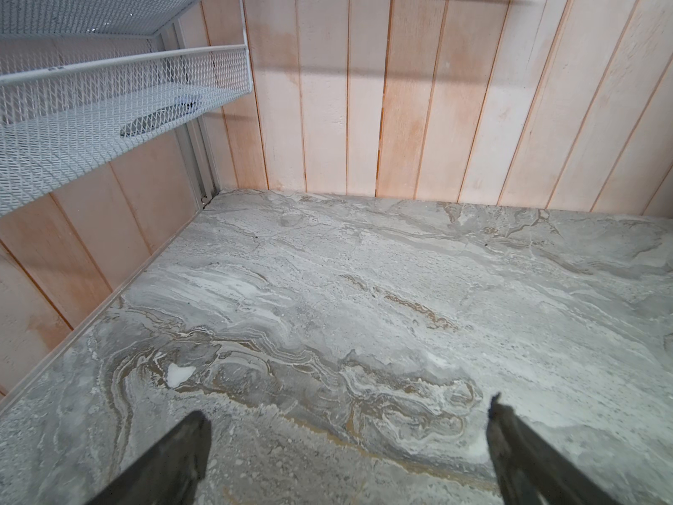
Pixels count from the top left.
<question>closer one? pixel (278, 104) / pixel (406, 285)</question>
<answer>Pixel (406, 285).</answer>
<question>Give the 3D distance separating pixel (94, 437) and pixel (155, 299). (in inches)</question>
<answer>4.7 inches.</answer>
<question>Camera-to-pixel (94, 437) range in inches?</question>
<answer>7.3 inches.</answer>
